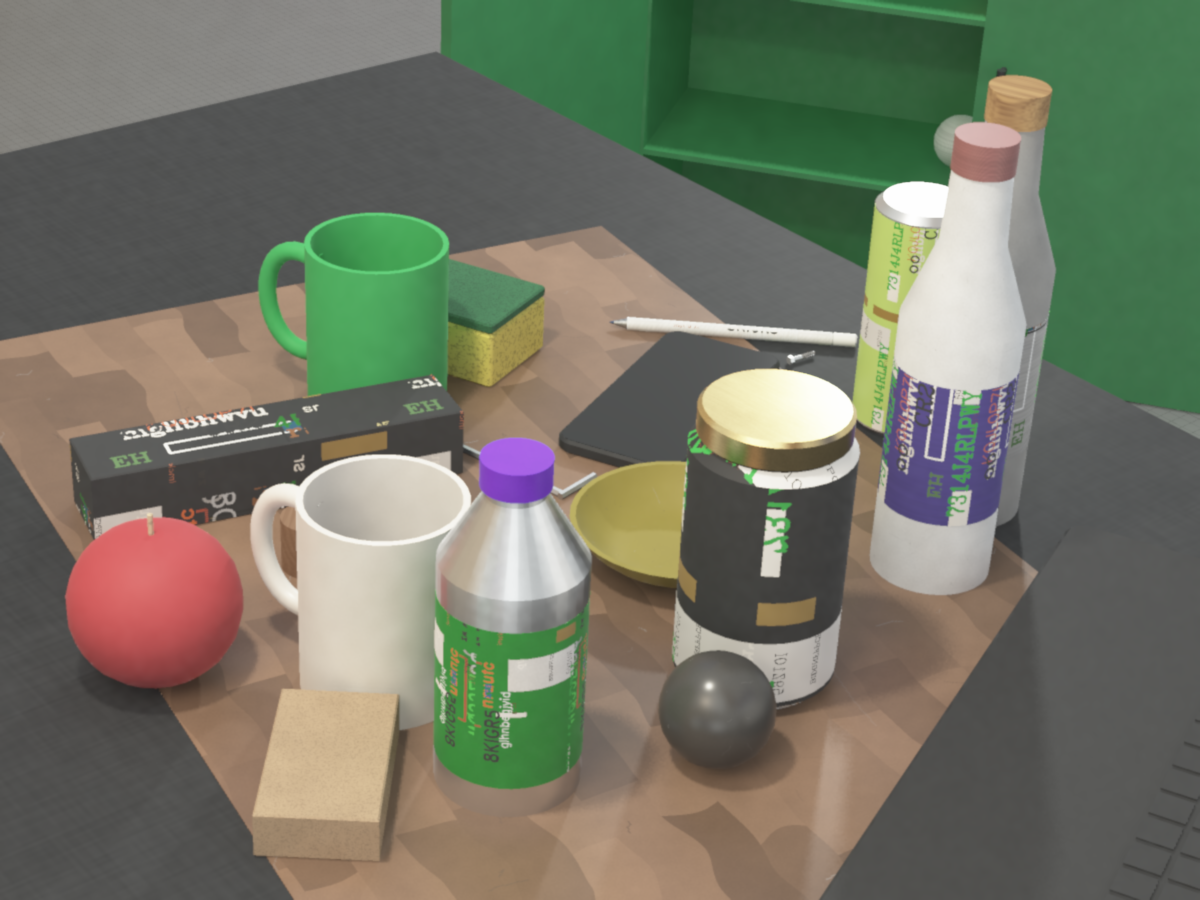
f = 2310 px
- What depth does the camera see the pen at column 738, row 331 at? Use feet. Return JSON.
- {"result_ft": 4.5}
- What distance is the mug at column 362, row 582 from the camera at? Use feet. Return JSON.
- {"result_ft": 3.2}
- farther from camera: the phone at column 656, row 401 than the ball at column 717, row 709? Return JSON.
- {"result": true}
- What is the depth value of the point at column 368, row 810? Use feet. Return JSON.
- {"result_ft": 3.1}
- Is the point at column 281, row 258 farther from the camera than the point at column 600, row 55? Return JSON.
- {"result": false}
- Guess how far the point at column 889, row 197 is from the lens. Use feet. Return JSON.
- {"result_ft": 4.0}
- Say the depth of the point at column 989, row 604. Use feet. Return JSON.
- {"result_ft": 3.7}
